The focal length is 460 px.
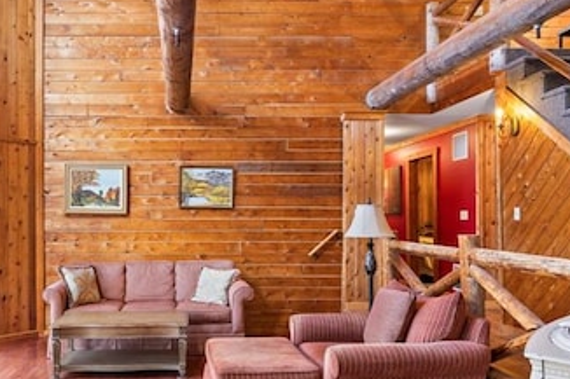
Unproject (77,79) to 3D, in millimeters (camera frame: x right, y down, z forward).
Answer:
(-2461, -1314, 5111)

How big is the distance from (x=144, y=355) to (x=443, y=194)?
496 cm

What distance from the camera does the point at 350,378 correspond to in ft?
8.68

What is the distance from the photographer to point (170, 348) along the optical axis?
431cm

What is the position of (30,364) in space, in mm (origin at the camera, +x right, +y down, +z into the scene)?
(-2357, 1635, 3820)

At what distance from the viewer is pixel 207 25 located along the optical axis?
5511mm

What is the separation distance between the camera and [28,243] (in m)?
4.80

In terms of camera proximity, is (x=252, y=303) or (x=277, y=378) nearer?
(x=277, y=378)

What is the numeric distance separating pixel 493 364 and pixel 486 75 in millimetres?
3133

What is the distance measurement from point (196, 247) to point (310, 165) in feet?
5.46

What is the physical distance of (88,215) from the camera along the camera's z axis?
5.06 metres

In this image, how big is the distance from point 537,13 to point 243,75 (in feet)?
10.8

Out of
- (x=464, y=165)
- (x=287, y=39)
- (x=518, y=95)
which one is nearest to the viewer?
(x=518, y=95)

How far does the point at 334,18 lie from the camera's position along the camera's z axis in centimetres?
586

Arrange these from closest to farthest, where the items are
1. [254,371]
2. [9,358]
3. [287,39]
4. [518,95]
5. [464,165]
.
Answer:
[254,371] < [9,358] < [518,95] < [287,39] < [464,165]

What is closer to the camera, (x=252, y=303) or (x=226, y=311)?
(x=226, y=311)

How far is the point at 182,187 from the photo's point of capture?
17.5 ft

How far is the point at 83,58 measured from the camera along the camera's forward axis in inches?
202

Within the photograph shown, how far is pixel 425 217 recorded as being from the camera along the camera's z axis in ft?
27.2

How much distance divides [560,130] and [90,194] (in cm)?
444

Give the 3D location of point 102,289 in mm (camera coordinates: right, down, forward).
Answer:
(-1998, 1092, 4691)

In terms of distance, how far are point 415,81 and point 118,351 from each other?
11.7ft
